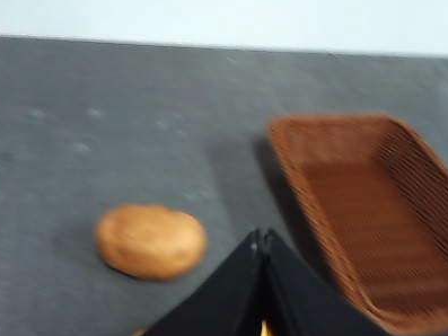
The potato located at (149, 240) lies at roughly 429 mm from the camera.
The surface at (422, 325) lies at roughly 389 mm from the camera.
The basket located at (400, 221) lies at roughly 572 mm from the camera.
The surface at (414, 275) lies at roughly 510 mm from the camera.
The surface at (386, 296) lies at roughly 484 mm from the camera.
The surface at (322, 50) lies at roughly 901 mm from the camera.
